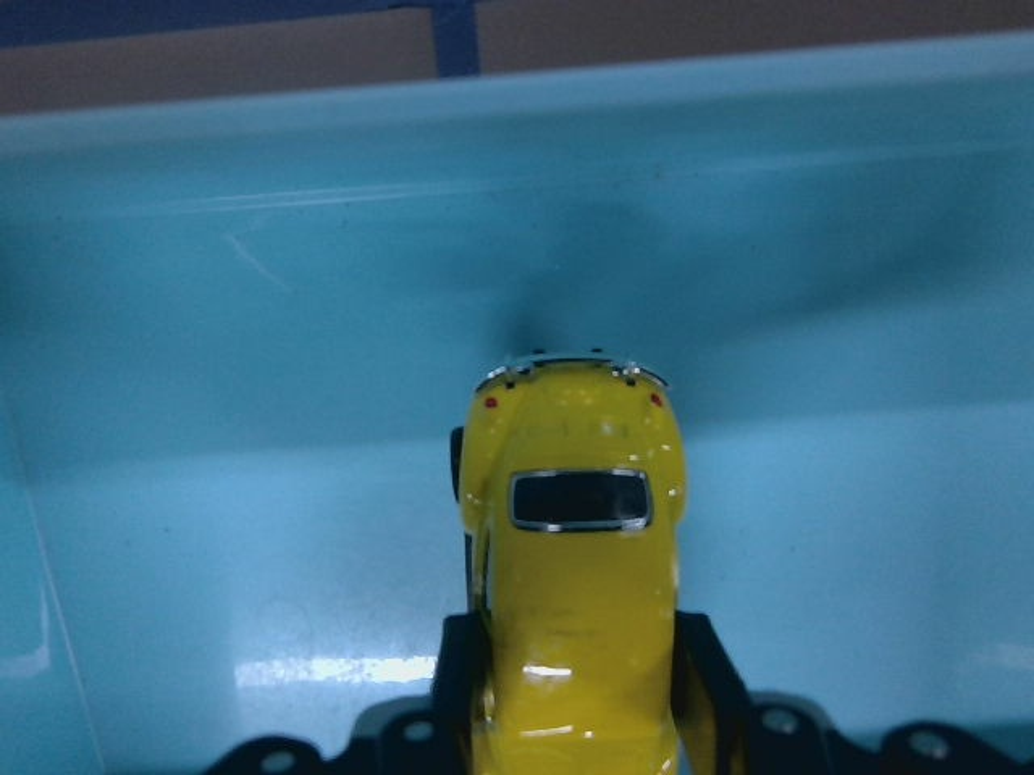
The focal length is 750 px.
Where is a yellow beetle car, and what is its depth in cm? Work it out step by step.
Position in the image: (569, 464)
Edges: (468, 569), (675, 561)
Apparent size = √((675 - 468)² + (569 - 561)²) = 207 px
Actual size ≈ 4.1 cm
Distance from the camera = focal length × actual size / apparent size = 750 × 4.1 / 207 = 14.9 cm
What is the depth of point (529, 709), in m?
0.138
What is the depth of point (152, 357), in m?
0.198
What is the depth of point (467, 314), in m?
0.195
